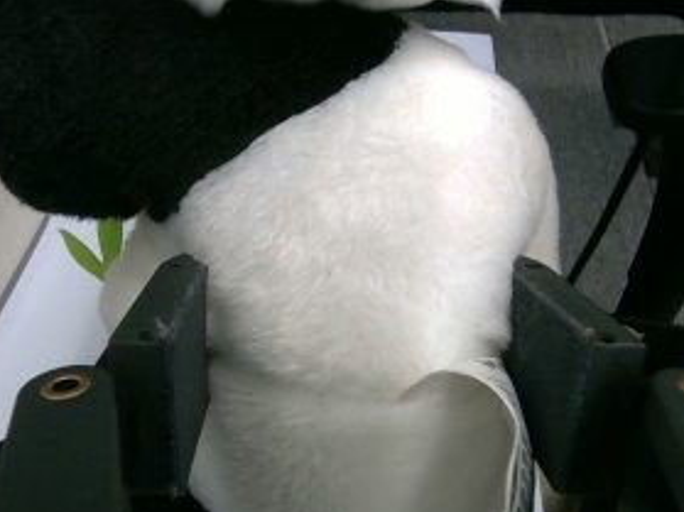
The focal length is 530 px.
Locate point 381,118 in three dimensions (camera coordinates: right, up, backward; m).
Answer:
(0.006, 0.023, -0.091)

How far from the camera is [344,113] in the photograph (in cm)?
9.1

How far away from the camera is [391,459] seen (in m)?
0.089

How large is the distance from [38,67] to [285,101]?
0.042 meters

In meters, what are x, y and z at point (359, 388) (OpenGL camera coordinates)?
(0.003, -0.022, -0.087)

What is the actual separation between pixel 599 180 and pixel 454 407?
4.320 feet

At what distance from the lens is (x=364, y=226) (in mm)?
87

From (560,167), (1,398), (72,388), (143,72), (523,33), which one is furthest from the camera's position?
(523,33)

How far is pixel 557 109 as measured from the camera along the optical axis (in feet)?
4.539

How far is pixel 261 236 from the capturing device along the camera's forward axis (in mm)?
88

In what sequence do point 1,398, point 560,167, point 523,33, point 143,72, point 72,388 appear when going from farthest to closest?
point 523,33, point 560,167, point 1,398, point 143,72, point 72,388

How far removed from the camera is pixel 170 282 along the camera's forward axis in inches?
3.26

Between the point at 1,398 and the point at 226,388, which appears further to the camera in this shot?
the point at 1,398

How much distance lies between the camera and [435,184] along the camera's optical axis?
90mm

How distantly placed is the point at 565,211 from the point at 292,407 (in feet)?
4.016

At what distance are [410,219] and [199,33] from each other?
0.157ft

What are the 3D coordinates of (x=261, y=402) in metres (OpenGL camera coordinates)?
(-0.014, -0.025, -0.091)

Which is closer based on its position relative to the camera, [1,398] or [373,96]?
[373,96]

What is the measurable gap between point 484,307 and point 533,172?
2.9 cm

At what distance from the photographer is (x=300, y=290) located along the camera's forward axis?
0.286 ft

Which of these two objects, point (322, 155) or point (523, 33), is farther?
point (523, 33)

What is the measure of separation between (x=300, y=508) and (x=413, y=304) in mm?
42

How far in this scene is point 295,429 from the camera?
9.1 cm
